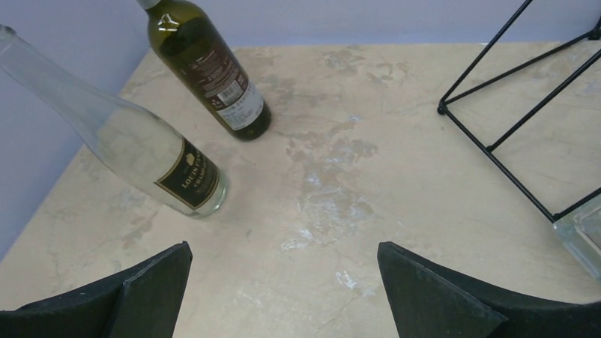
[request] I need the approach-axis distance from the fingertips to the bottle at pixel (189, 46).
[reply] 26.8 cm.
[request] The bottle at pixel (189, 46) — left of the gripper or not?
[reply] Yes.
